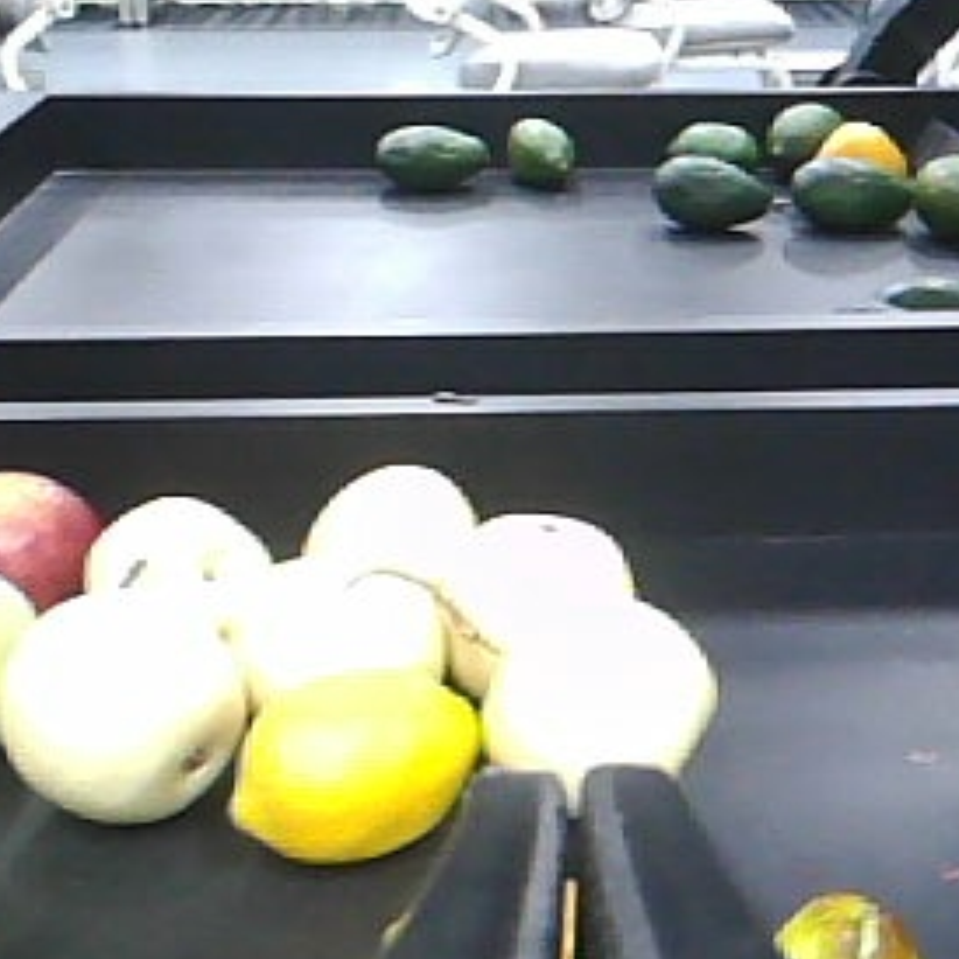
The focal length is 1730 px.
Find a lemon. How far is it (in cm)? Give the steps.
Pixel: (351, 757)
Opposite edges: (239, 766), (470, 766)
Size in pixels = 470 - 239 = 231 px
Real size: about 8.1 cm
Depth = focal length * real size / size in pixels = 1730 * 8.1 / 231 = 60.7 cm
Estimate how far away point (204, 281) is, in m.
1.27
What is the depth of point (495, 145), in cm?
159.7
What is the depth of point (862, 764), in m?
0.67
